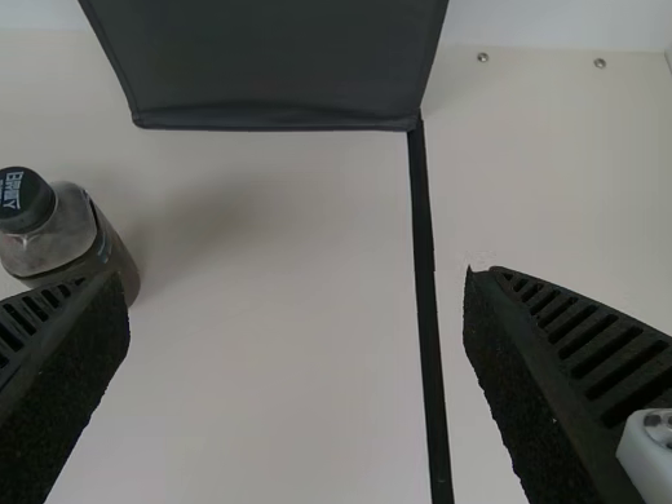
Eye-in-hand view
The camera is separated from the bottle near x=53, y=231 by 32.3 cm.
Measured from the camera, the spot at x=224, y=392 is 41.7 cm away.
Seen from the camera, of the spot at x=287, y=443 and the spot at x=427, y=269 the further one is the spot at x=427, y=269.
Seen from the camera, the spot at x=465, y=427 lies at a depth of 41.6 cm.
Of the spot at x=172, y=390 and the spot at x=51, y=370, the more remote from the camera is the spot at x=172, y=390.
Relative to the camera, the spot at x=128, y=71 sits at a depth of 46.1 cm.
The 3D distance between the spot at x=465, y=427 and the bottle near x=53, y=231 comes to 34.1 cm.
